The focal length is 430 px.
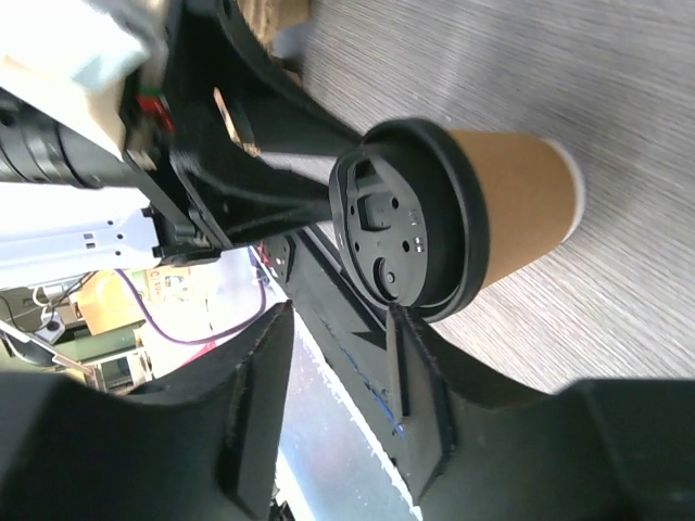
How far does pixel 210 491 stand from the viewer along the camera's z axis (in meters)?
0.066

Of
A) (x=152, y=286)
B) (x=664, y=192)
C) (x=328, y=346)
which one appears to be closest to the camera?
(x=664, y=192)

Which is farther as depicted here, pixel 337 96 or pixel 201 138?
pixel 337 96

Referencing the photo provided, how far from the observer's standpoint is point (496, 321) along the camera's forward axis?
27.0 cm

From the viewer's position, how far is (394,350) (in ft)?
0.436

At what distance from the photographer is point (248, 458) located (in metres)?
0.080

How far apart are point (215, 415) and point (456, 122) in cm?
24.4

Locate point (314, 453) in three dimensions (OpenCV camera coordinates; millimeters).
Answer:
(-51, 285, 624)

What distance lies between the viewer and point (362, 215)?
183 mm

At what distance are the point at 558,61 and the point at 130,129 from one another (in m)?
0.192

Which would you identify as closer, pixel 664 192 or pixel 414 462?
pixel 414 462

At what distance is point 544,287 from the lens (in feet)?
0.770

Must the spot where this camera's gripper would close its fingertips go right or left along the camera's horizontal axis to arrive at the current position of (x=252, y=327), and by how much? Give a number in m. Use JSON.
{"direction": "left", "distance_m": 0.023}

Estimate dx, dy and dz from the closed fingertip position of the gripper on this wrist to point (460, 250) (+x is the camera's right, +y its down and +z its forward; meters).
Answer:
(0.043, -0.022, 0.003)

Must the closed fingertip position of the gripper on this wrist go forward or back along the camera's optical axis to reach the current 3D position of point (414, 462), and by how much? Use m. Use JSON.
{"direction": "back", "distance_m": 0.053}

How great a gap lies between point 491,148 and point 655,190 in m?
0.076

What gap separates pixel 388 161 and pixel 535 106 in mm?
109

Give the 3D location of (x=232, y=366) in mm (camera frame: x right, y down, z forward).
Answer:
(-24, 22, 86)

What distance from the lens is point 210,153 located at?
16.0 centimetres

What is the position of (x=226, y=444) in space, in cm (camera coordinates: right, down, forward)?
(-1.9, 2.9, 6.6)

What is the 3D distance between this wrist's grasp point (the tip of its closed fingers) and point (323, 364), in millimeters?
380

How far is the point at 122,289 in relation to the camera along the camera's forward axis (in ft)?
3.035

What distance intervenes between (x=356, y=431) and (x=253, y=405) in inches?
16.86

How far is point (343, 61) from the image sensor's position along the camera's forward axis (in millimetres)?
348

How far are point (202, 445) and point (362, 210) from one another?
13.7 cm

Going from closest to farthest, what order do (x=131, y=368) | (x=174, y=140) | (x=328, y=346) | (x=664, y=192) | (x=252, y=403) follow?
(x=252, y=403)
(x=174, y=140)
(x=664, y=192)
(x=328, y=346)
(x=131, y=368)

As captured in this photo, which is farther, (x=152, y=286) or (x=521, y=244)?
(x=152, y=286)
